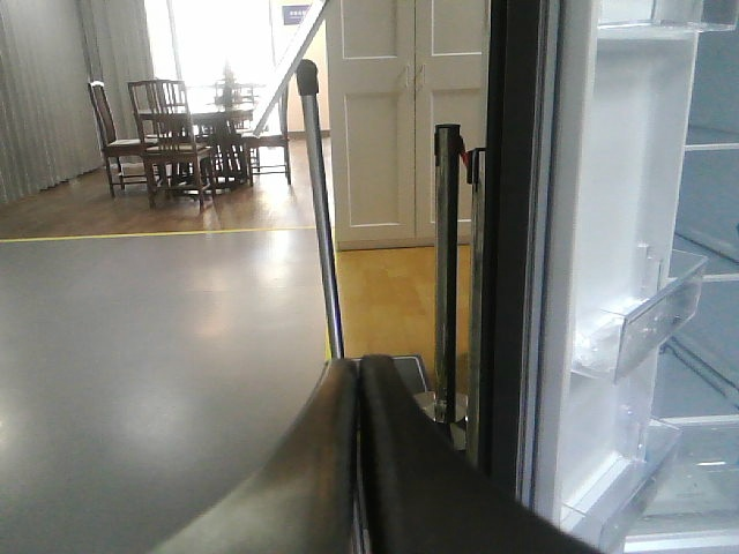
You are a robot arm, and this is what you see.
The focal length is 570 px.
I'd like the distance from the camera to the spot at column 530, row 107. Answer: Around 58.9 centimeters.
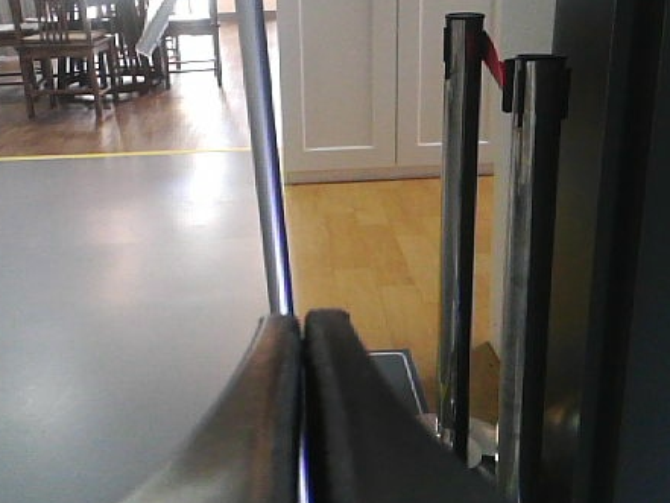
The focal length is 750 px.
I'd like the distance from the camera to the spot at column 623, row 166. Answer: Around 42.8 centimeters.
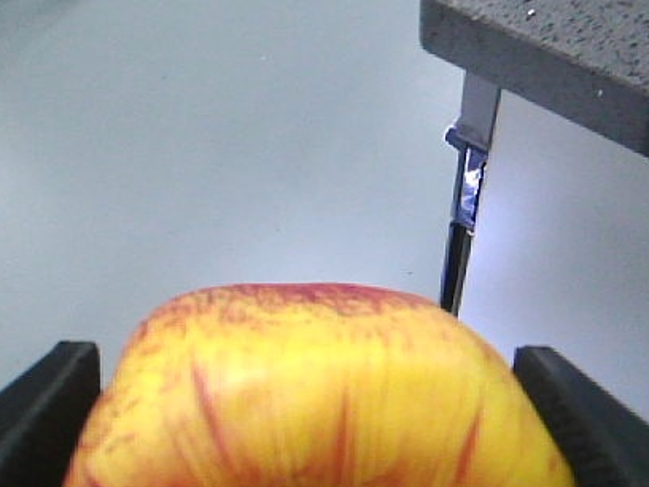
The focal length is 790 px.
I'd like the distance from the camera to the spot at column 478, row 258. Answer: Around 52.7 centimeters.
